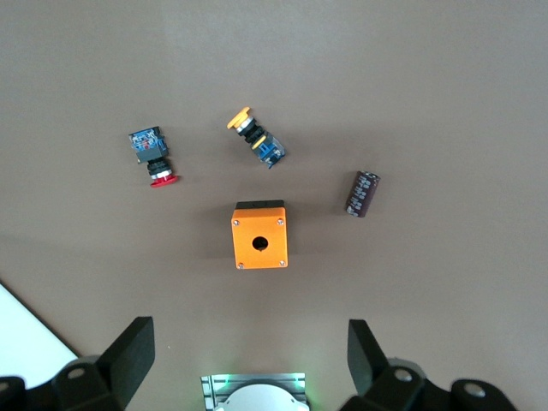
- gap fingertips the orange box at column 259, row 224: 28cm
